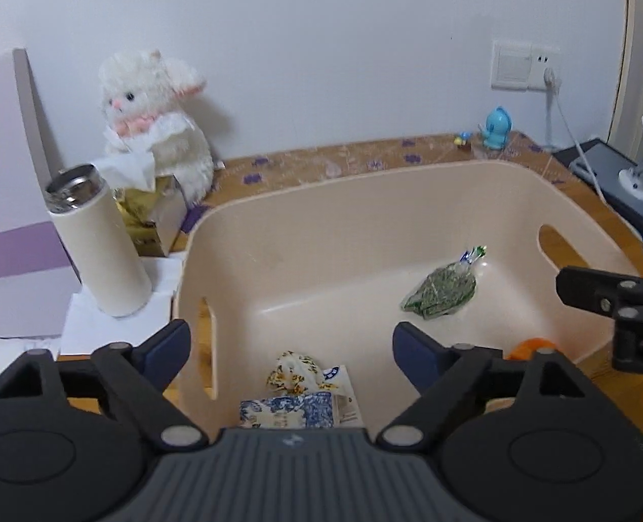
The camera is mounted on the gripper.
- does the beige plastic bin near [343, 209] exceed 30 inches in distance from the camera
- no
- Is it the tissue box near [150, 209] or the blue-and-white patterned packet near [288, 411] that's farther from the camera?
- the tissue box
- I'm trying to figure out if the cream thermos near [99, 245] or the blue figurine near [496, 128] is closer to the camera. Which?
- the cream thermos
